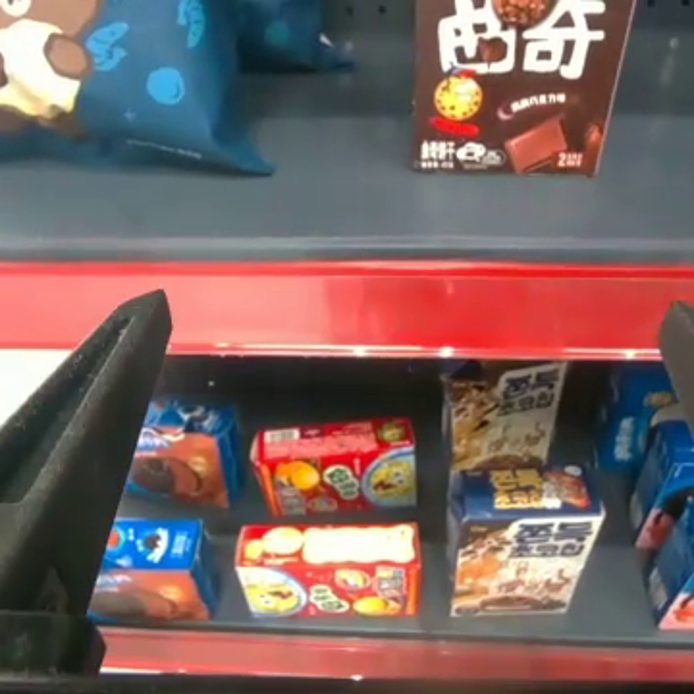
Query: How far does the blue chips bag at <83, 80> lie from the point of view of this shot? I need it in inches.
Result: Roughly 11.4 in from the viewpoint.
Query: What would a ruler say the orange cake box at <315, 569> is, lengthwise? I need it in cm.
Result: I make the orange cake box at <315, 569> about 15.2 cm.
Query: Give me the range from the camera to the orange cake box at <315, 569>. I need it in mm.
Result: I'd estimate 526 mm.
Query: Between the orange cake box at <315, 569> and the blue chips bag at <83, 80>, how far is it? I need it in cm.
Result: About 39.7 cm, straight-line.
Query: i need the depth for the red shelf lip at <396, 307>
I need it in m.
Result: About 0.277 m from the camera.
